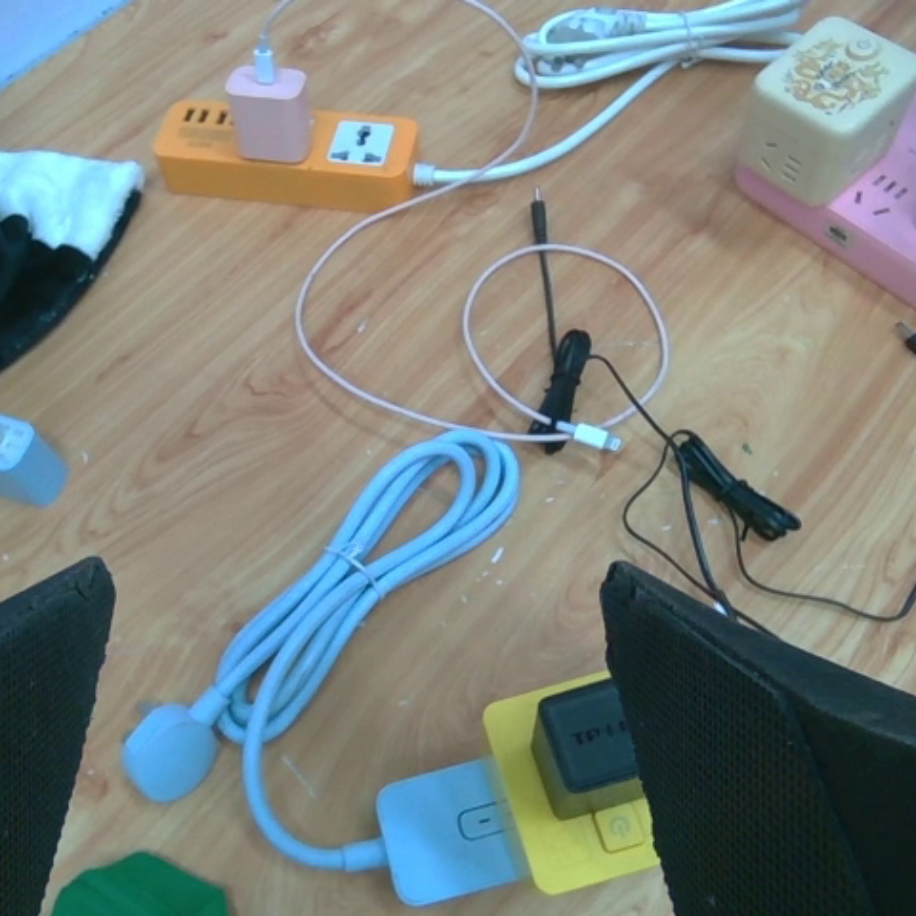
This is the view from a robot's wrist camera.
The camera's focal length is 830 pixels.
To move the pink power strip at (895, 191) closer to the middle of the picture, which way would it have to go, left or right? Format: JSON
Answer:
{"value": "left"}
Coming at the pink power strip at (895, 191) from the side opposite the gripper: is that from the left or right in the image? Format: JSON
Answer:
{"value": "right"}
